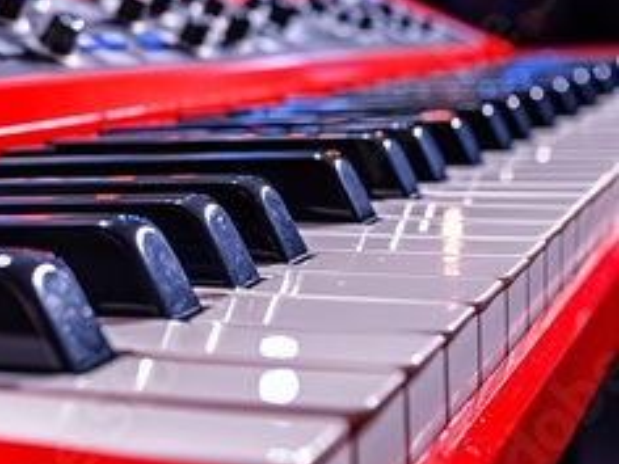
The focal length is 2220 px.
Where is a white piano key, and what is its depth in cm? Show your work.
Location: (268, 394)
Opposite edges: (30, 384), (405, 431)
Size in the image = √((405 − 30)² + (431 − 384)²) = 378 px
True size ≈ 5.1 cm
Distance from the camera = focal length × true size ÷ size in the image = 2220 × 5.1 ÷ 378 = 30.0 cm
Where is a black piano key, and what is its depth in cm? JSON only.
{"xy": [281, 171], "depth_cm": 44.7}
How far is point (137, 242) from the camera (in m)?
0.338
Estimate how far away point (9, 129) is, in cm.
52.4
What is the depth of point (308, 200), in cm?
44.6
